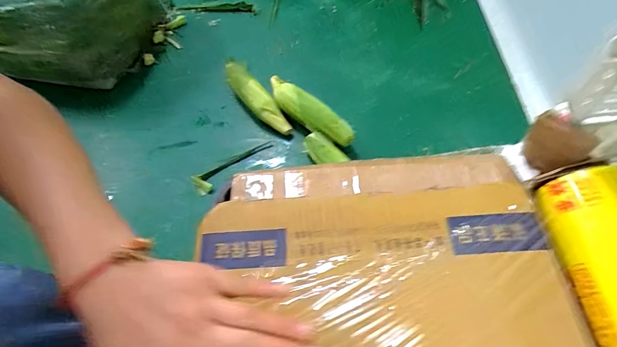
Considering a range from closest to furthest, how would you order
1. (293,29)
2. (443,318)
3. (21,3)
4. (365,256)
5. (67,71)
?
(443,318) < (365,256) < (21,3) < (67,71) < (293,29)

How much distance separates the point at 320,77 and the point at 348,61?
0.263 ft

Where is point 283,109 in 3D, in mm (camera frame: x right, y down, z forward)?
(-53, -135, 737)

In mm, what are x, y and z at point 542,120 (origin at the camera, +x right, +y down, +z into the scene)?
(224, -51, 336)

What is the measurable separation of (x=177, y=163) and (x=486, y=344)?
647 mm

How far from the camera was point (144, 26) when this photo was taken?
94.6 centimetres

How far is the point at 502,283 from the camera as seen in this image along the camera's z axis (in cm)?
29.7

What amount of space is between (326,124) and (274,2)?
0.53 m

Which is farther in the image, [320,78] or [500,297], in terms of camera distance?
[320,78]

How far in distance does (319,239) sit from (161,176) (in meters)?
0.50

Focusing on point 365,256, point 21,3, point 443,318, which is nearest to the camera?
point 443,318

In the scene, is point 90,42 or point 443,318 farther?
point 90,42

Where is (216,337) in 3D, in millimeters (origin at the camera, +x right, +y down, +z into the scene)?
(-63, 111, 238)

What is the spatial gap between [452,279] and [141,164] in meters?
0.66

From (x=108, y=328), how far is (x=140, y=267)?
0.04 meters

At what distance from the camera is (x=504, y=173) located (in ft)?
1.18

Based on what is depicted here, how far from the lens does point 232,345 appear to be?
0.776 feet

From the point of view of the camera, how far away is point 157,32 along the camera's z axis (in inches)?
36.98

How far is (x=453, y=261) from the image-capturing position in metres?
0.31

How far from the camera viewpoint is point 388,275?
311 mm

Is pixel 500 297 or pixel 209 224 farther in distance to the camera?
pixel 209 224

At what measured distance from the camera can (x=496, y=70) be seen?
795mm

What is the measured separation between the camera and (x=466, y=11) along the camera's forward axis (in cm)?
91.0
